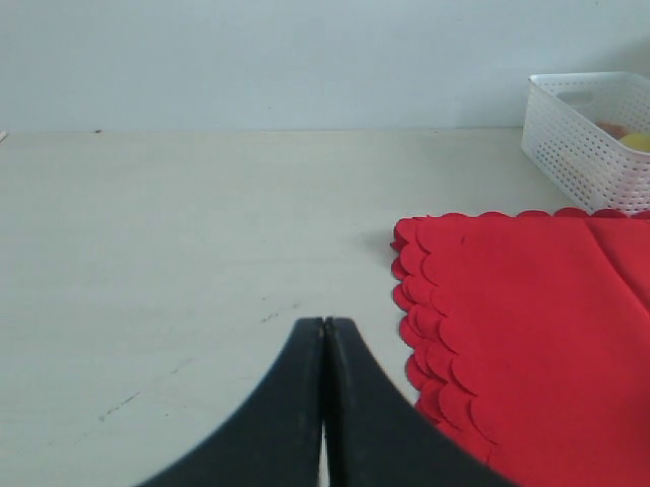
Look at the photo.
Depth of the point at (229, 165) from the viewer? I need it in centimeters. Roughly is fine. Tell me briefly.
It's roughly 60 cm from the lens.

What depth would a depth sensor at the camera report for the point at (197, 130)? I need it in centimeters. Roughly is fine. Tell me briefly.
I'd say 68 cm.

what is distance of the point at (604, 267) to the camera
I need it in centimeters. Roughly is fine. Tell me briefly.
42 cm or so.

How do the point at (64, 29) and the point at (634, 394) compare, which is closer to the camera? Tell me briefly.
That's the point at (634, 394).

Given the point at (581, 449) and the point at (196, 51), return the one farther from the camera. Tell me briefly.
The point at (196, 51), it's more distant.

